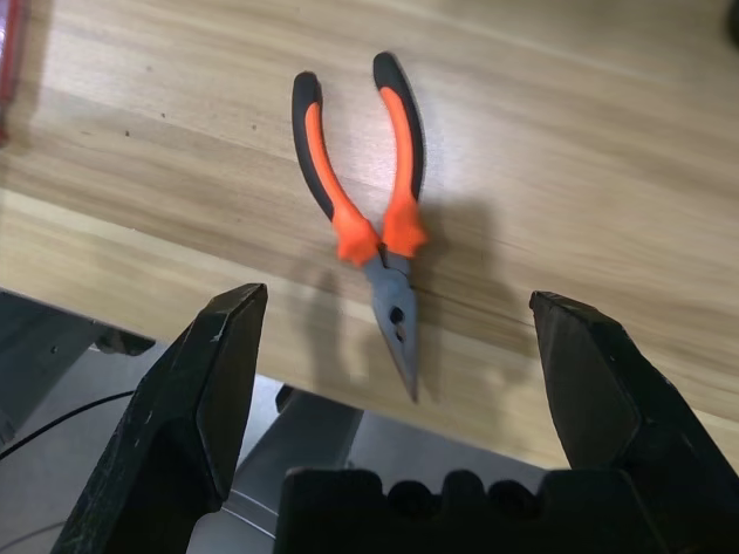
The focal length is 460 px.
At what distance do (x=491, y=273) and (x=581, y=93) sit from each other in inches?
3.71

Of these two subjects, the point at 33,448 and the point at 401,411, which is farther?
the point at 33,448

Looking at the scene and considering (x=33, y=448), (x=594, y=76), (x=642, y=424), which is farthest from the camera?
(x=33, y=448)

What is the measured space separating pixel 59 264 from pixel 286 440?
214 millimetres

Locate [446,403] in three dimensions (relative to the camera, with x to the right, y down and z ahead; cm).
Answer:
(4.0, 6.7, 24.3)

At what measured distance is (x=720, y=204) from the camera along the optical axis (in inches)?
8.69

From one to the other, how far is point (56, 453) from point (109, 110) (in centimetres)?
103.8

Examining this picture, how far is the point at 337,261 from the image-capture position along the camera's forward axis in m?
0.24

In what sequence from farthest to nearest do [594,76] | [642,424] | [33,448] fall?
[33,448] → [594,76] → [642,424]

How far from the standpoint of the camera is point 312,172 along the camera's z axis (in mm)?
218

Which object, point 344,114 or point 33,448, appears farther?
point 33,448

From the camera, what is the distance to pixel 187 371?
85 millimetres

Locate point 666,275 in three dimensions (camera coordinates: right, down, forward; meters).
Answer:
(0.146, -0.001, 0.227)

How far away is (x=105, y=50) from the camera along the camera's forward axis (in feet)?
0.77

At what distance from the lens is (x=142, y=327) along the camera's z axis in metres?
0.25

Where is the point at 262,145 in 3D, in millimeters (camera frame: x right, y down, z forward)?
(-54, -66, 233)

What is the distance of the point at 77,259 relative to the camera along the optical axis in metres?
0.25

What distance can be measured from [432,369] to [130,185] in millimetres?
186

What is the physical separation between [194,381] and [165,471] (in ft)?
0.05

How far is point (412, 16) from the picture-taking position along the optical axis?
8.56 inches

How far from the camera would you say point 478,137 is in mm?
224

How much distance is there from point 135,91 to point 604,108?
23.3 cm

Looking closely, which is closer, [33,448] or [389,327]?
[389,327]
